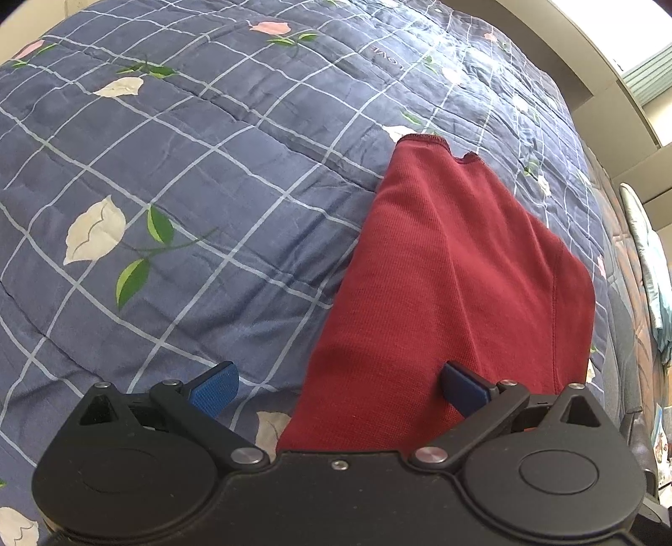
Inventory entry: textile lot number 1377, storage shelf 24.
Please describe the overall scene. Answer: A folded red cloth item lies on a blue-grey quilted cover patterned with white lines, pale petals and green leaves. A black gripper with blue pads on its fingers is at the bottom of the view. Beige panels and a bright opening are visible at the upper right.
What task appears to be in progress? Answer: Handling or folding a cloth item.
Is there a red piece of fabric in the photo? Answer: Yes, there is.
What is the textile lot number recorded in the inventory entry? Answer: The recorded textile lot number is 1377.
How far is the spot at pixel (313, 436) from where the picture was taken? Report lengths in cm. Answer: Approximately 12.3 cm
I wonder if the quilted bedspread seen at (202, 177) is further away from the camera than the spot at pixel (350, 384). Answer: Yes
